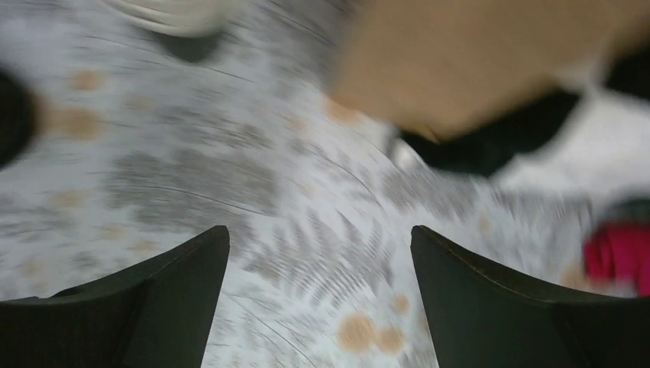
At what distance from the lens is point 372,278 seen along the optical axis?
0.349m

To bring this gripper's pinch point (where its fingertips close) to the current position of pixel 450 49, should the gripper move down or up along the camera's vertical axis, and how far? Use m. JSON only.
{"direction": "up", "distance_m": 0.100}

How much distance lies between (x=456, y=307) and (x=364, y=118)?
27.0 cm

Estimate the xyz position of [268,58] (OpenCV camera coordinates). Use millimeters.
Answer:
(-57, -127, 324)

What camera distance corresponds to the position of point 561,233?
0.408 meters

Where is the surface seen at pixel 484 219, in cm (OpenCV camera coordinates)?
(18.3, 3.7, 38.2)

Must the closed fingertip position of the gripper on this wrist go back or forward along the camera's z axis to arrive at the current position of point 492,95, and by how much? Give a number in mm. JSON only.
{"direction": "forward", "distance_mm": 76}

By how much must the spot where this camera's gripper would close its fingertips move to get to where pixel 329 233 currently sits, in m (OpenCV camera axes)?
(0.005, 0.028, 0.189)

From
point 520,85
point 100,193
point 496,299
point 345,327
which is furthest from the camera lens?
point 345,327

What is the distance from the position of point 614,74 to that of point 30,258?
0.496 metres

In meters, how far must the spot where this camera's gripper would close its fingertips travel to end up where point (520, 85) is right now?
0.158

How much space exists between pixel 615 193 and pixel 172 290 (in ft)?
1.460

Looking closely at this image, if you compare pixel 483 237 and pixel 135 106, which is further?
pixel 483 237

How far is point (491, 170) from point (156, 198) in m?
0.329

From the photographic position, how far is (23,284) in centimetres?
27.6

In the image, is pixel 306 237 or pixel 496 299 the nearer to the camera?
pixel 496 299

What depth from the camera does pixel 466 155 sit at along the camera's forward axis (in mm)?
334

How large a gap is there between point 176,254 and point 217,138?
22.4 centimetres

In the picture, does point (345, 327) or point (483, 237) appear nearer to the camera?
point (345, 327)

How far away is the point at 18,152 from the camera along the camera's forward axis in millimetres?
259

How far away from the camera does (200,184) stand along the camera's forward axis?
309 millimetres

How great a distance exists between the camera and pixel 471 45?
0.183 m

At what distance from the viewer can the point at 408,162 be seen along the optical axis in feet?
1.139

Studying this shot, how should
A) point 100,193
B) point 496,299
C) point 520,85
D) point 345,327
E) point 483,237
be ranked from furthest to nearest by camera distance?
point 483,237 → point 345,327 → point 100,193 → point 520,85 → point 496,299

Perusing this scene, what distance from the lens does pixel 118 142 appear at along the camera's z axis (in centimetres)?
29.3

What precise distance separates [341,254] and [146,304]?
0.272 meters

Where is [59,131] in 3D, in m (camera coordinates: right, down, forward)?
(-0.231, -0.049, 0.282)
